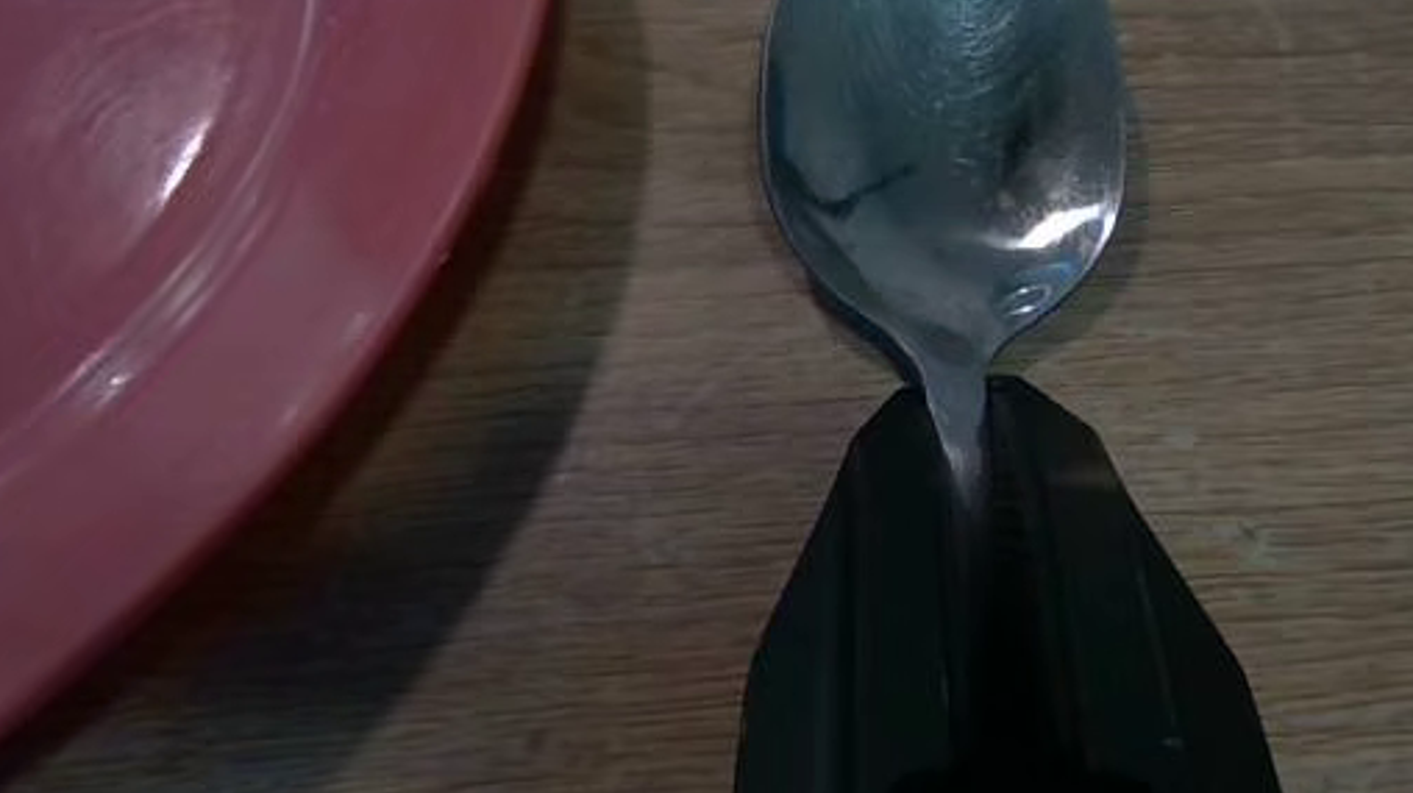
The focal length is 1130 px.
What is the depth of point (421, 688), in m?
0.09
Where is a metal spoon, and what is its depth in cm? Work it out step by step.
Position in the image: (944, 95)
Edge pixels: (763, 147), (1125, 147)
Apparent span = 1125 − 763 = 362 px
Physical span ≈ 3.4 cm
Distance = focal length × physical span / apparent span = 1130 × 3.4 / 362 = 10.6 cm
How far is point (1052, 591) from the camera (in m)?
0.07
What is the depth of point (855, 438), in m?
0.09
